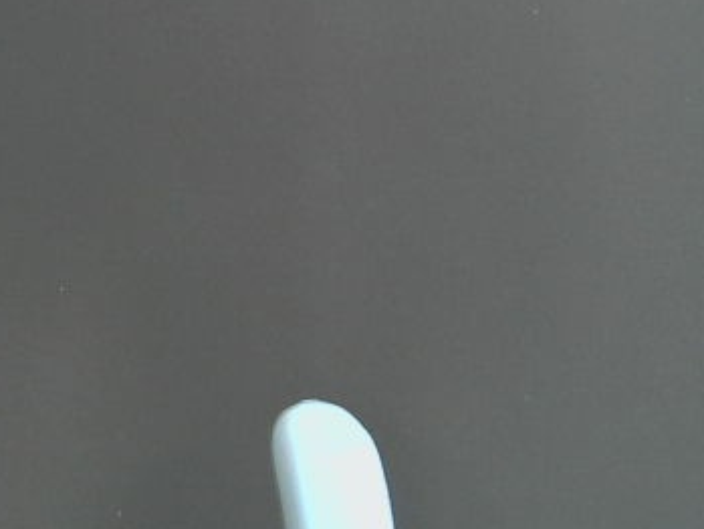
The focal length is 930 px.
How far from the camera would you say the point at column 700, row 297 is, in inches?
11.4 inches
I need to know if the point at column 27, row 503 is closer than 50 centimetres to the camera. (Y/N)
Y
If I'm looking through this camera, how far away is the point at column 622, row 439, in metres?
0.289 metres
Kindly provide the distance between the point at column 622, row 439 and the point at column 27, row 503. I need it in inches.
7.5 inches
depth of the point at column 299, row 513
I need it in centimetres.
14.9 centimetres
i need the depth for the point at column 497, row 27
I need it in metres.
0.299 metres
